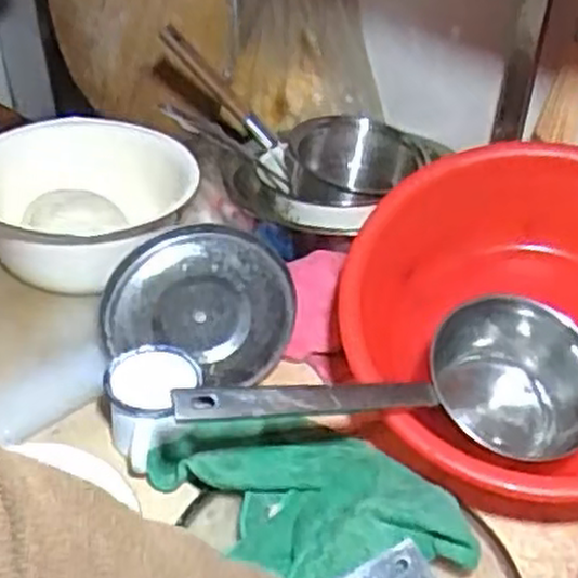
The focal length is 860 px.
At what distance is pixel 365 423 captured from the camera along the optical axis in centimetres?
83.7

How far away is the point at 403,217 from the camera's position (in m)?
0.863

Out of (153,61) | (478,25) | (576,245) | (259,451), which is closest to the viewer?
(259,451)

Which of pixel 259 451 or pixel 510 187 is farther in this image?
pixel 510 187

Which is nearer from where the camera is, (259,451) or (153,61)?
(259,451)

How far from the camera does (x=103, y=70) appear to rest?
1.365 metres

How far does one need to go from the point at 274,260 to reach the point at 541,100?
36.9cm

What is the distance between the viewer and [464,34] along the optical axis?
44.17 inches

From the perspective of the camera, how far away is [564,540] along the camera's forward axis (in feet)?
2.549

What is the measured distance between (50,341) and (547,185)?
1.784 ft

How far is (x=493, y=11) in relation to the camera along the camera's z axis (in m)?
1.061

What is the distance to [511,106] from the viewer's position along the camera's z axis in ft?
3.453

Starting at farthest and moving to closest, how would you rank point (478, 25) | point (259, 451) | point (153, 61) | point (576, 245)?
point (153, 61) > point (478, 25) > point (576, 245) > point (259, 451)

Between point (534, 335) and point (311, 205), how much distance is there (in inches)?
12.91

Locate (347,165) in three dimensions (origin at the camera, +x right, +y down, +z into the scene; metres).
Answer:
(0.079, -0.168, 1.141)

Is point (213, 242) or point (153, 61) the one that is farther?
point (153, 61)

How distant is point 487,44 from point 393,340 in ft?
1.519

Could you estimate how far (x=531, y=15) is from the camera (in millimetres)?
923

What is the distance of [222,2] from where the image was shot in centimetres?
120.6

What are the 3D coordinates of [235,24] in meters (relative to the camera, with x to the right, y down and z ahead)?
(-0.077, -0.382, 1.216)

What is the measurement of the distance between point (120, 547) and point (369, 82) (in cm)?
96.1

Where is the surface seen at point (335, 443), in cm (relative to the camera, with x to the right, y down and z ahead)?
(4.3, 14.2, 80.3)

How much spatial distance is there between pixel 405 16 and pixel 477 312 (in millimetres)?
487
